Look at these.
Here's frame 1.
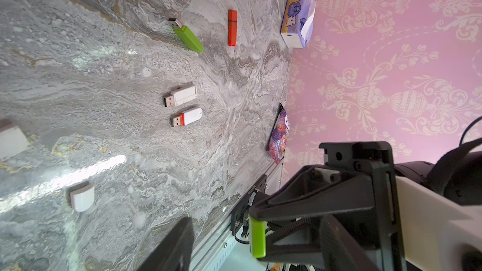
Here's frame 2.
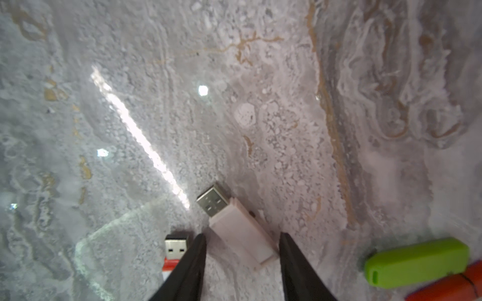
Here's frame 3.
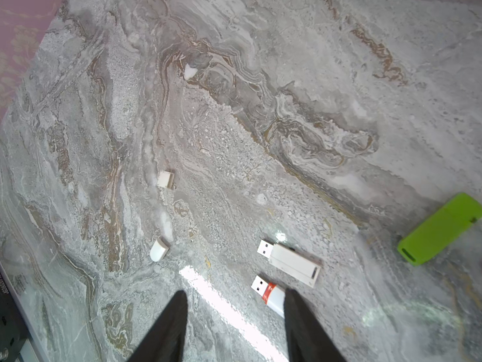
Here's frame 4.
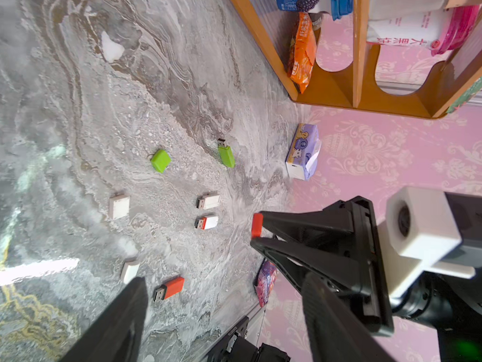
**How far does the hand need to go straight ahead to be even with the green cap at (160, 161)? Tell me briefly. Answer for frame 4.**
That'd be 15.7 cm.

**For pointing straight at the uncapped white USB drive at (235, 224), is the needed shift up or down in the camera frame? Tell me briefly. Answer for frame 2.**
Move the hand up.

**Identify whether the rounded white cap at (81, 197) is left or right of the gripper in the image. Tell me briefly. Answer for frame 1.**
It's left for the rounded white cap at (81, 197).

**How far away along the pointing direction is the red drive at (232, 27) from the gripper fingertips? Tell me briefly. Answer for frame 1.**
Something like 30.9 cm.

